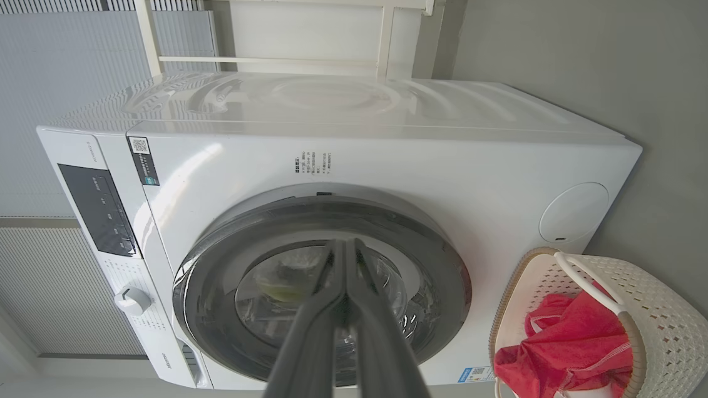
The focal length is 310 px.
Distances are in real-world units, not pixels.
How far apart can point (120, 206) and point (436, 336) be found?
53.3 cm

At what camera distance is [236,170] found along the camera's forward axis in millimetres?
372

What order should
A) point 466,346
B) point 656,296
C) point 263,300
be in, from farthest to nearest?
point 466,346 > point 263,300 > point 656,296

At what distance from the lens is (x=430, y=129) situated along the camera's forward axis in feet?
1.306

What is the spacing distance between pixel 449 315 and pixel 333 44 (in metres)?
0.877

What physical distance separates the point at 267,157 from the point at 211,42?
798 mm

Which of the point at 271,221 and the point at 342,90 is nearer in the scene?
the point at 271,221

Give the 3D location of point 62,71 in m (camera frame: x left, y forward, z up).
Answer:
(0.947, 0.900, 0.416)

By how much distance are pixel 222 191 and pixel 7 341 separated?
6.597 feet

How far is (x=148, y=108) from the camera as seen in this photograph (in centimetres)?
42.4

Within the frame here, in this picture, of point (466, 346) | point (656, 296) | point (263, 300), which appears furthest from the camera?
point (466, 346)

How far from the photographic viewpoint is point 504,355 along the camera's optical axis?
17.94 inches

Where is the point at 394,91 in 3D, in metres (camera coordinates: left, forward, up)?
(-0.075, 0.568, 0.198)

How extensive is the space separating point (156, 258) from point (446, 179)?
43.7cm

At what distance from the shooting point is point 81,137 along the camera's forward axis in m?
0.349

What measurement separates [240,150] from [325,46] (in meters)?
0.773

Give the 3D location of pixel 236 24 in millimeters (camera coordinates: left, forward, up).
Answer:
(370, 934, 554)

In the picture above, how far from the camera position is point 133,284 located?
0.481 meters

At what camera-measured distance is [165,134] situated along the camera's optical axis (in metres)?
0.350

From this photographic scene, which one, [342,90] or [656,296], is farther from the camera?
[342,90]

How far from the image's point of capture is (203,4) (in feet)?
2.890

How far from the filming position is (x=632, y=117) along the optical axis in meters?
0.417

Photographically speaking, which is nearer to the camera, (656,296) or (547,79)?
(656,296)
